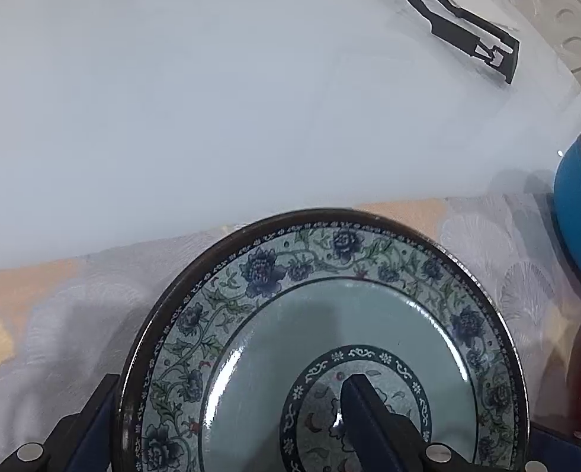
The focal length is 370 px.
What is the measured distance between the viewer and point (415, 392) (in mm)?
137

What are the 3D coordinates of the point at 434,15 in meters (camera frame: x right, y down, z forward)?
(0.144, -0.214, 0.286)

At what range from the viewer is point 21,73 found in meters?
0.186

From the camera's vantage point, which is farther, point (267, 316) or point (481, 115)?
point (481, 115)

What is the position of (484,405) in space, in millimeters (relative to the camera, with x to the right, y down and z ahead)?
(94, 74, 140)

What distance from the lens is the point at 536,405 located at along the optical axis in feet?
0.514

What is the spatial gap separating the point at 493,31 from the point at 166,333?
449mm

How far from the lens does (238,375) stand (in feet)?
0.389

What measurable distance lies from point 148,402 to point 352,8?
0.333 metres

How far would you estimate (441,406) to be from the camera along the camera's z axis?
0.137 metres

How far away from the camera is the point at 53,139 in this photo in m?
0.168

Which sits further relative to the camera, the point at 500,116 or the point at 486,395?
the point at 500,116

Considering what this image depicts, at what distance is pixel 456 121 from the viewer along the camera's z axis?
241mm

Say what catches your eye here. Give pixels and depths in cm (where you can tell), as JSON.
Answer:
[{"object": "patterned cloth", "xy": [0, 339], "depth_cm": 11.2}, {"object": "white table", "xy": [178, 66], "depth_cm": 20.6}, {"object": "black holder", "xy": [464, 26]}, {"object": "blue-and-green floral plate", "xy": [356, 316], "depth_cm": 14.1}]

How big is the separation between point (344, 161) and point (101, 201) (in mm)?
127

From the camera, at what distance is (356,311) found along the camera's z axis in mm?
142

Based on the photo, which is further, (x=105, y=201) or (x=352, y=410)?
(x=105, y=201)
